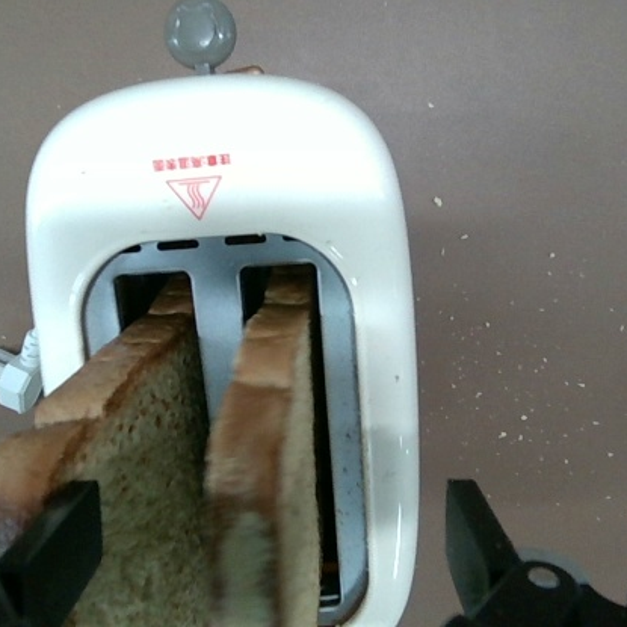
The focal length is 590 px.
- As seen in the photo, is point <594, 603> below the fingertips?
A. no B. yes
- B
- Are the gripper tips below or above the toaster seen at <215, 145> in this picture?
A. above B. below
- B
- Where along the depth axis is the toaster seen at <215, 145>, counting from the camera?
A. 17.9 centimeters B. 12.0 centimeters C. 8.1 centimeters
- A
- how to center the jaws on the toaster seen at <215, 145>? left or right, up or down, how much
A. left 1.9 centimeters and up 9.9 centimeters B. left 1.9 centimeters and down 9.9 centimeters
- A
